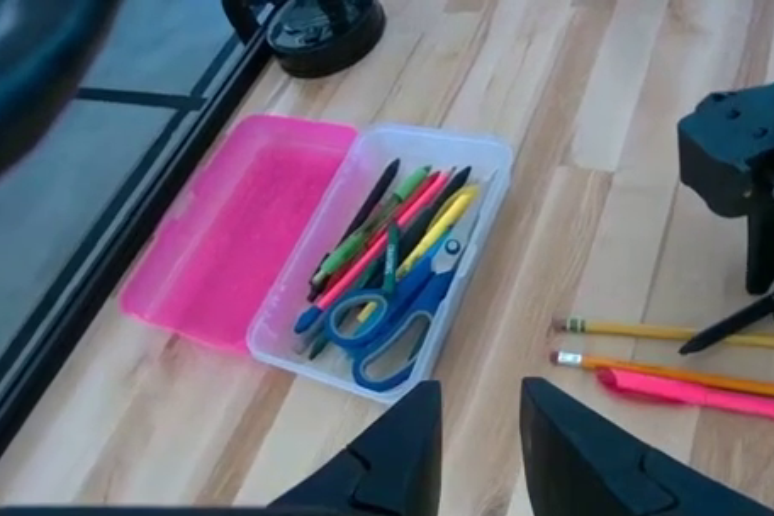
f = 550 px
**Question:** If the camera were centred on the blue-handled scissors and should pan to centre the pink lid, which pan direction would be an error, left or right? Answer in JSON.
**Answer:** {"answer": "right"}

**Question:** Suppose the picture is reflected across a vertical line. Would the blue-handled scissors then sit to the left or right of the pink lid? Answer in JSON.
**Answer:** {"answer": "left"}

